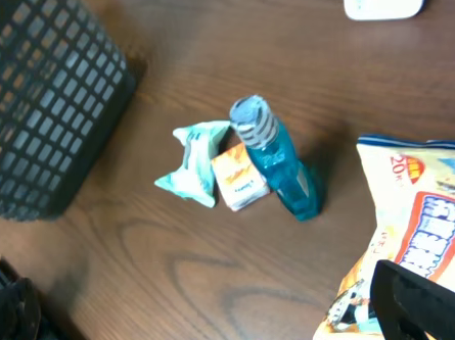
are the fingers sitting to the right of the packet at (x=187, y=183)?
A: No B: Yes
B: Yes
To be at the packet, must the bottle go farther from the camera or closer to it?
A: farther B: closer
A: farther
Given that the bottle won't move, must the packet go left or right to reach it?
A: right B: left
A: right
